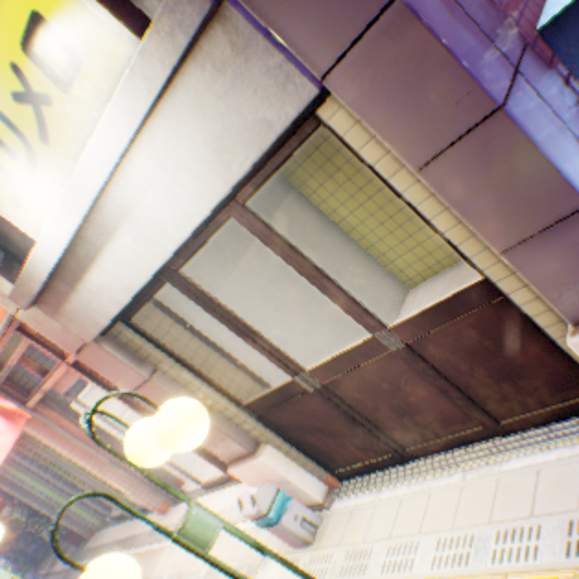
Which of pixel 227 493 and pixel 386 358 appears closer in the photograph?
pixel 386 358

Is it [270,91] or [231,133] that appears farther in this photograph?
[231,133]

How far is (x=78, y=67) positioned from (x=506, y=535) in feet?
11.8

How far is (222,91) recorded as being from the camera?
279 centimetres

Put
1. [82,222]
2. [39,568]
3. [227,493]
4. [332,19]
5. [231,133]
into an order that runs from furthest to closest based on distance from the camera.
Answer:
[39,568] → [227,493] → [82,222] → [231,133] → [332,19]

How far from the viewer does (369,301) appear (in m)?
7.21

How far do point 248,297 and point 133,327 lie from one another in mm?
1425

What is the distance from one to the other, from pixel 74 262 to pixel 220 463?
14.2ft

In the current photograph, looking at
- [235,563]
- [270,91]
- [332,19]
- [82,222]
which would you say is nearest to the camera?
[332,19]

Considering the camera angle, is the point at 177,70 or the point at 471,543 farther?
the point at 471,543

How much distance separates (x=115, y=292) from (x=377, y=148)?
8.07 feet

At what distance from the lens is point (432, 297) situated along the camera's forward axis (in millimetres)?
6912

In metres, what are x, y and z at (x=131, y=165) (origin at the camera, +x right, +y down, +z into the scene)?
(-0.84, -0.70, 3.44)

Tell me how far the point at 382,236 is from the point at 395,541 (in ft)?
12.5

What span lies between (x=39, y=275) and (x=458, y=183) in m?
3.26

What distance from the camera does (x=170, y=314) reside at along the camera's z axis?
5678 mm

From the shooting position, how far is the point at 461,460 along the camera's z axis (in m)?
4.36

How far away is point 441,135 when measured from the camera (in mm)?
2467

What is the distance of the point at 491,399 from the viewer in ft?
12.7

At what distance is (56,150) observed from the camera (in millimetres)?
3677

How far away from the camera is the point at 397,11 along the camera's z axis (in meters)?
2.19

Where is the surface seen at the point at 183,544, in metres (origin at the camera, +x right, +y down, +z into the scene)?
(-0.52, 1.33, 3.25)

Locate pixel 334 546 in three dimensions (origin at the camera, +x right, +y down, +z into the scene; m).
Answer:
(0.43, 2.20, 5.13)
